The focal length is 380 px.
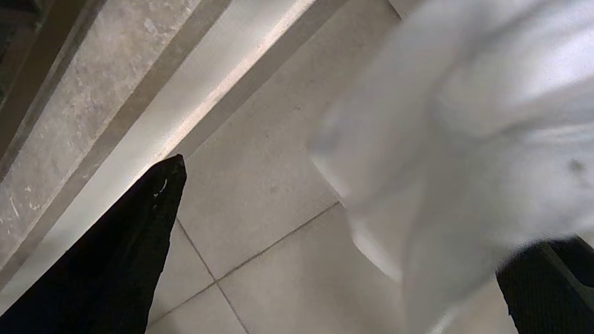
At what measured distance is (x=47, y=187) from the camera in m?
0.545

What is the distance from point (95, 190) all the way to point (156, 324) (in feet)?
1.379

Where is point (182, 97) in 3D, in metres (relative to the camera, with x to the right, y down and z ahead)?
(-0.171, -0.103, 0.575)

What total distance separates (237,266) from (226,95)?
346 mm

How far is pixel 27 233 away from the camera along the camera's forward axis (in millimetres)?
600

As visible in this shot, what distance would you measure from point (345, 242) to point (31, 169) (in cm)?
49.5

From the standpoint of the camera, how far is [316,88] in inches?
24.58

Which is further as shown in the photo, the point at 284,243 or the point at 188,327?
the point at 188,327

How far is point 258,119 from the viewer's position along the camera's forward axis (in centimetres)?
68.6

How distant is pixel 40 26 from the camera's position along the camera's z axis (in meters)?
0.393

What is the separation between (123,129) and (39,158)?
0.155 m

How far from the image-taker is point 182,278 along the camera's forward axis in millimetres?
842

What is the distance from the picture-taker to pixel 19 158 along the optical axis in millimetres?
560

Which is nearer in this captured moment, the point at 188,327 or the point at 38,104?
the point at 38,104

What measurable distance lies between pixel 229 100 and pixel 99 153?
0.226m

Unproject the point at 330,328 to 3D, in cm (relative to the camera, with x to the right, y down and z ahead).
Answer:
(6.0, 29.4, 68.2)

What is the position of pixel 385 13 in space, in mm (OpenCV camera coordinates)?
(125, -217, 554)

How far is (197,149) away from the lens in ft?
2.497

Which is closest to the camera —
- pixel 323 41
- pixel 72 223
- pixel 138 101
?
pixel 138 101

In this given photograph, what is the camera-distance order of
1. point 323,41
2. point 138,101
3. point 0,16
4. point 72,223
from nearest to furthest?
1. point 0,16
2. point 138,101
3. point 323,41
4. point 72,223

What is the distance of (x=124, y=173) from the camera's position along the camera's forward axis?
2.287 feet

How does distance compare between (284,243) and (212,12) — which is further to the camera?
(284,243)

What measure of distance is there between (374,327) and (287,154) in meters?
0.332
